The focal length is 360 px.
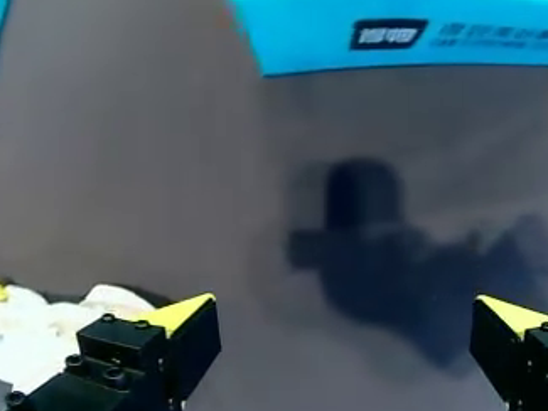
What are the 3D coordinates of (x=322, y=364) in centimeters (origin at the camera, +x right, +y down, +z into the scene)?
(4.1, 15.5, 31.8)

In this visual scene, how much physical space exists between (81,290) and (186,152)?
0.198 metres

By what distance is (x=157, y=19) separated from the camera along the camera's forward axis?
332 mm

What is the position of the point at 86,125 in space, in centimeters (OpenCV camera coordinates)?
(-20.8, -8.0, 34.3)

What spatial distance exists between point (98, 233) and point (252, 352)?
0.643 ft

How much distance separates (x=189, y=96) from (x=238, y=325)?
0.730 ft

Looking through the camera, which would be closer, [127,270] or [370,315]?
[370,315]

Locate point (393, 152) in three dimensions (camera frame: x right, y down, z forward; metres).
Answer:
(0.108, -0.048, 0.307)

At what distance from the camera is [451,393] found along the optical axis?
11.97 inches

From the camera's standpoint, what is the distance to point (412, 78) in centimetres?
30.3

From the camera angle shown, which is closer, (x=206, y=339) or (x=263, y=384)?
(x=206, y=339)

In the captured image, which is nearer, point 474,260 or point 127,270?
point 474,260

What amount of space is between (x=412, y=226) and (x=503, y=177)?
0.353 ft

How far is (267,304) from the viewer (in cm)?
32.3

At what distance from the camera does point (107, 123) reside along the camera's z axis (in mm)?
339

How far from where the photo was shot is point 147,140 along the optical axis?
0.334 m

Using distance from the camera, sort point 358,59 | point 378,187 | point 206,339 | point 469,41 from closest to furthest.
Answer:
1. point 206,339
2. point 469,41
3. point 358,59
4. point 378,187

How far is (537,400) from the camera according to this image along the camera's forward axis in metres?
0.060

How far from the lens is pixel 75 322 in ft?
0.926

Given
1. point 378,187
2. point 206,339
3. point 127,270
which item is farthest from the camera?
point 127,270

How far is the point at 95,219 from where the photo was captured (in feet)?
1.125

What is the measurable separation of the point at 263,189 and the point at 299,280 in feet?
0.290

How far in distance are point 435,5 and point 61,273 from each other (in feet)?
1.442
